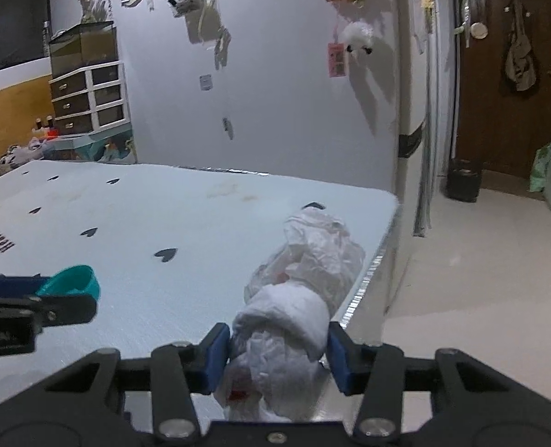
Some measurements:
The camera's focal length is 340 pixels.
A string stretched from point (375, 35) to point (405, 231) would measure 75 cm.
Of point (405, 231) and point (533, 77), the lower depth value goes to point (405, 231).
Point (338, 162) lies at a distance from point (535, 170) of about 223 cm.
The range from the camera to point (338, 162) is 105 cm.
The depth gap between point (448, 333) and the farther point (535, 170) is 105 cm.
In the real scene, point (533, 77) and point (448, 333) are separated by 234 cm, point to point.
